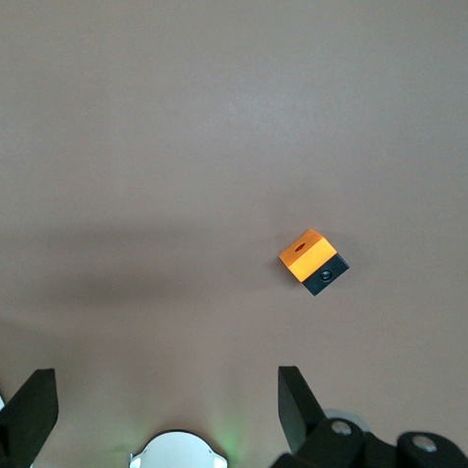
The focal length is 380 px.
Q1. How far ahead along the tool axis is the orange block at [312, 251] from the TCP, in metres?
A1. 0.401

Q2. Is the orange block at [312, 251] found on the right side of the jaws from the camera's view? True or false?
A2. true

